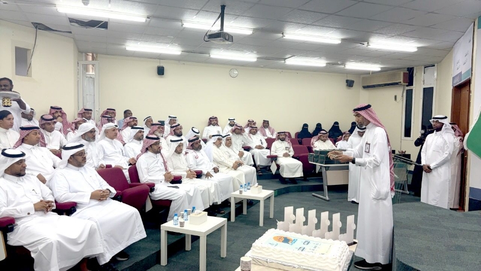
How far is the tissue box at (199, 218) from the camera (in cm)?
372.5
